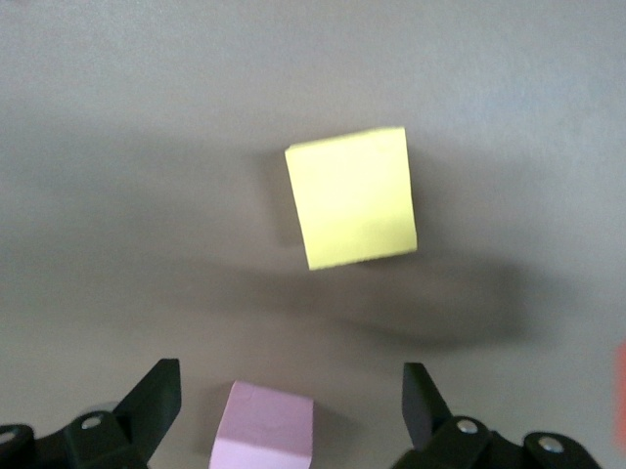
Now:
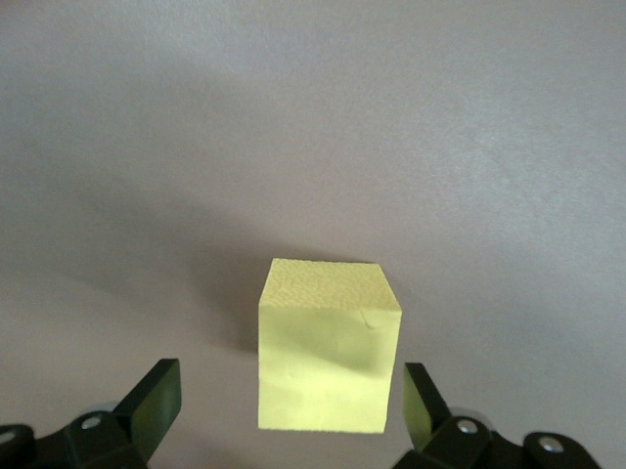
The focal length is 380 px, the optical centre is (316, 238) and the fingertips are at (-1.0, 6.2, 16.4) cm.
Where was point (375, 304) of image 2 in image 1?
[382, 132]
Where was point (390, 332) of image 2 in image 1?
[399, 148]
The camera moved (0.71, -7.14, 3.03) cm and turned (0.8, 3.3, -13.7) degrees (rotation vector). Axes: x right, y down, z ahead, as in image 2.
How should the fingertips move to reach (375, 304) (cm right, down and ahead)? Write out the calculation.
Match in image 1: (382, 132)
Lens distortion: small
With the camera's turn undone = (382, 132) rotated by (-0.8, -3.3, 13.7) degrees = (382, 154)
Parallax in y = 154 - 304 = -150 px
Pixels from centre = 154 - 238 = -84 px
Depth = (focal length × move down - pixels from centre × move ahead) / parallax = (380 × (-7.14) - (-84) × 3.03) / (-150) = (-2713.2 - (-254.52)) / (-150) = -2458.68 / (-150) = 16.4 cm
Right of the camera = (x - centre x) × depth / focal length = (375 - 316) × 16.4 / 380 = 2.5 cm
Down from the camera = (y - centre y) × depth / focal length = (304 - 238) × 16.4 / 380 = 2.8 cm
Offset = (right, down, depth) - fingertips = (2.5, 2.8, 16.4) - (-1.0, 6.2, 16.4) = (3.5, -3.4, 0.0) cm
If I closed now, would that point be between the fingertips? no
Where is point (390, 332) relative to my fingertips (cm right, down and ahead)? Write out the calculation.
Match in image 1: (399, 148)
Lens distortion: small
With the camera's turn undone = (399, 148) rotated by (-0.8, -3.3, 13.7) degrees = (394, 174)
Parallax in y = 174 - 332 = -158 px
Pixels from centre = 174 - 238 = -64 px
Depth = (focal length × move down - pixels from centre × move ahead) / parallax = (380 × (-7.14) - (-64) × 3.03) / (-158) = (-2713.2 - (-193.92)) / (-158) = -2519.28 / (-158) = 15.9 cm
Right of the camera = (x - centre x) × depth / focal length = (390 - 316) × 15.9 / 380 = 3.1 cm
Down from the camera = (y - centre y) × depth / focal length = (332 - 238) × 15.9 / 380 = 3.9 cm
Offset = (right, down, depth) - fingertips = (3.1, 3.9, 15.9) - (-1.0, 6.2, 16.4) = (4.1, -2.3, -0.5) cm
If I closed now, would that point be between the fingertips? no
